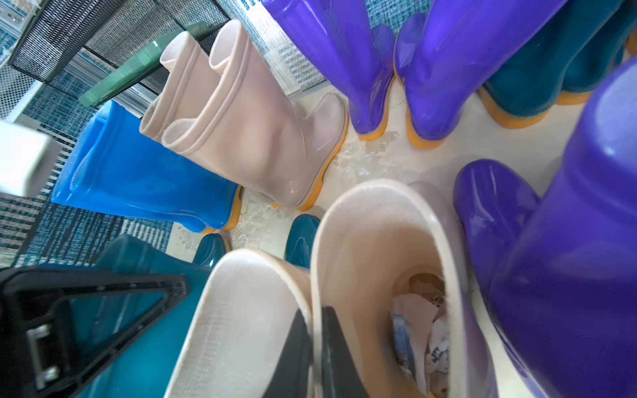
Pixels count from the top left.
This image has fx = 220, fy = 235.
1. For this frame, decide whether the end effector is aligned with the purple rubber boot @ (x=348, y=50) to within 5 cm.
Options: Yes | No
No
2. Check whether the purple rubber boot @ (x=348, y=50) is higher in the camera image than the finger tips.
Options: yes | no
yes
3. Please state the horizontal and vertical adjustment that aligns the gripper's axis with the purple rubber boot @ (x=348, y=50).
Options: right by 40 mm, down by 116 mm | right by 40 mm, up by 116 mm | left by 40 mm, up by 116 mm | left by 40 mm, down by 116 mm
right by 40 mm, up by 116 mm
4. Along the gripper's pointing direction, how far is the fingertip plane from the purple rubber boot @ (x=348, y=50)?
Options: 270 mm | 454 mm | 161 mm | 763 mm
270 mm
